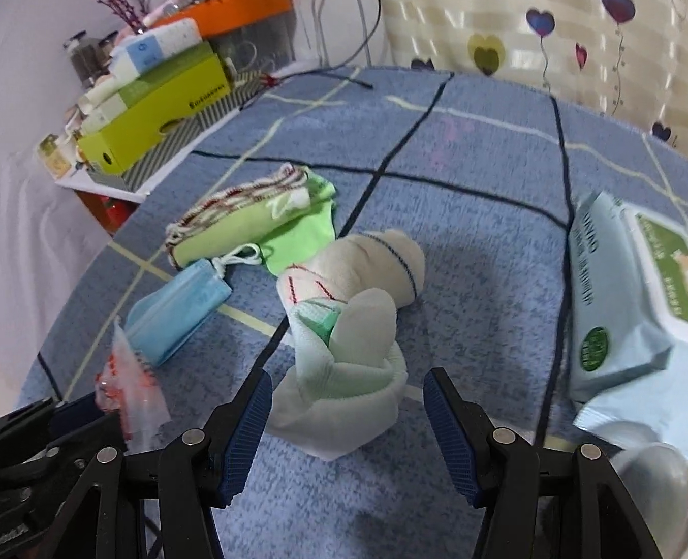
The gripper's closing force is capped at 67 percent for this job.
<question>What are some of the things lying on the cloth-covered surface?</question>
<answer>Rolled fabric items, a face mask, a soft printed pack</answer>
<question>What's the straight distance from pixel x=151, y=474 over to the rolled cream sock seen at x=377, y=264? A rough figure will do.</question>
<answer>approx 13 cm</answer>
<question>Quick one: depth of pixel x=140, y=346? A rough figure will do.</question>
<answer>Somewhere near 17 cm.</answer>
<question>how far pixel x=396, y=360 from pixel x=143, y=258
A rough figure will do.</question>
<answer>Roughly 26 cm.</answer>
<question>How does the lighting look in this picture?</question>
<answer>Soft and fairly dim indoor light</answer>
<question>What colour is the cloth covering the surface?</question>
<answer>It is blue with black and pale yellow lines.</answer>
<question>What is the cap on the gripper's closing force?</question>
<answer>The closing force is capped at 67 percent.</answer>
